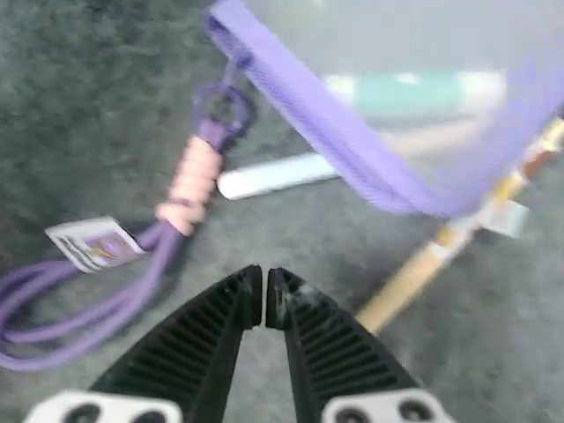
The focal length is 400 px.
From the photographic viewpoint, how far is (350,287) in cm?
18.6

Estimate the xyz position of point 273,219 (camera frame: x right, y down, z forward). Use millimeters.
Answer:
(-8, 4, 183)

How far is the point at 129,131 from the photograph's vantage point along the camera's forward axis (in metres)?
0.178

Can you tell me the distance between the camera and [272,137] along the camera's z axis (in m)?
0.184

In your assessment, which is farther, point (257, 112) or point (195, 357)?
point (257, 112)

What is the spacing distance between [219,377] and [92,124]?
5.29 inches

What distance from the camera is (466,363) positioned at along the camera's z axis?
19.1 centimetres

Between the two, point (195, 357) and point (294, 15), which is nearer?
point (195, 357)

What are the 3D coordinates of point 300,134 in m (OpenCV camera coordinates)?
(0.005, -0.036, 0.184)

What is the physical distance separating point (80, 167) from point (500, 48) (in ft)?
0.677

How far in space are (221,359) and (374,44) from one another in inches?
6.30

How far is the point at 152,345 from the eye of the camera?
91mm

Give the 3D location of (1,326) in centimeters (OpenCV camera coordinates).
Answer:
(-12.3, 4.9, 16.9)

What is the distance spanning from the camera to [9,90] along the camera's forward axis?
0.173m

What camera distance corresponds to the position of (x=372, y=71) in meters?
0.190

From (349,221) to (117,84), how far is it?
122 mm

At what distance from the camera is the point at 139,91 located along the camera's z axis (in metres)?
0.179

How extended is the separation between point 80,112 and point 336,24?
123mm

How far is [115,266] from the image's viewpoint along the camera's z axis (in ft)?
0.580

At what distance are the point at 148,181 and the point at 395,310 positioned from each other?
0.124m
